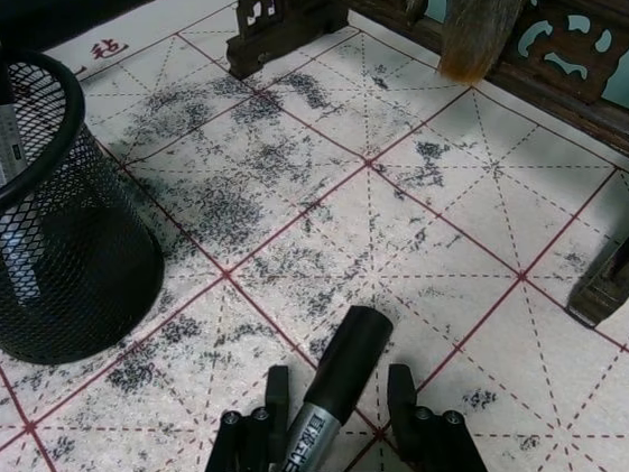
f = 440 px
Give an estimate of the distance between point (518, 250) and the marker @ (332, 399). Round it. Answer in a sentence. In the real scene, point (518, 250) and the marker @ (332, 399) are separated by 5 inches, point to point.
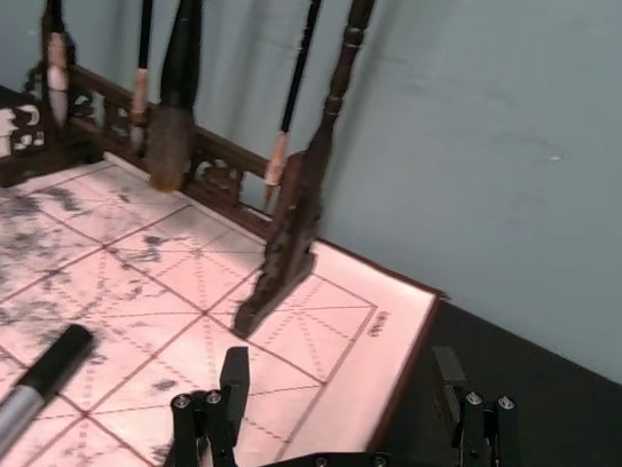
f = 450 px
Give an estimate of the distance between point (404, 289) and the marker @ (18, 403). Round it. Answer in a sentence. In the real scene, point (404, 289) and the marker @ (18, 403) are separated by 12 inches, point to point.
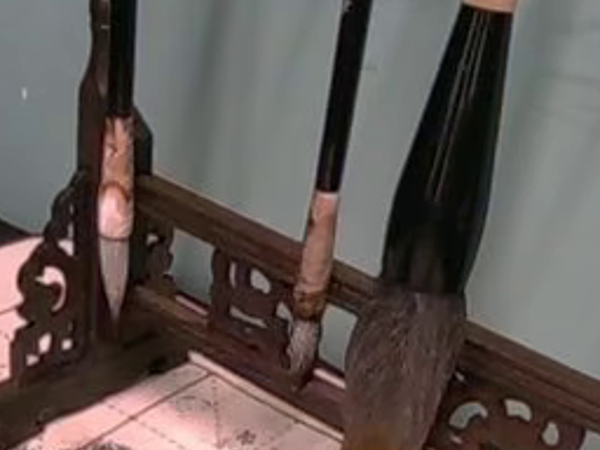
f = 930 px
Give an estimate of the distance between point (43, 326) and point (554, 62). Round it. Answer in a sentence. In the real scene, point (43, 326) and point (554, 62) are separated by 9 inches, point to point.
